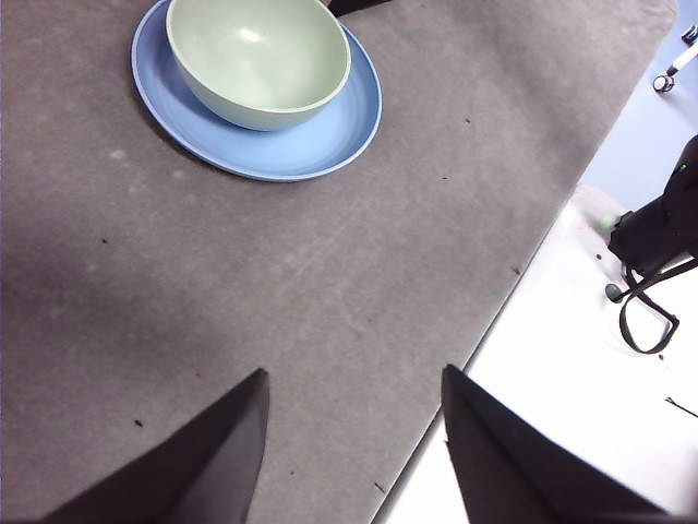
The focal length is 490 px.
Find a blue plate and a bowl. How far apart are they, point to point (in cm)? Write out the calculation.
Blue plate: at (303, 152), depth ≈ 41.3 cm
Bowl: at (265, 62), depth ≈ 43.9 cm
Gap in the image plane ≈ 9.2 cm
Depth gap = 43.9 - 41.3 = 2.6 cm
Distance = √(gap in the image plane² + depth gap²) = √(9.2² + 2.6²) = 9.6 cm
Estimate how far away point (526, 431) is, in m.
0.088
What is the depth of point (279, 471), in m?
0.316
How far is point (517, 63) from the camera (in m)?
0.563
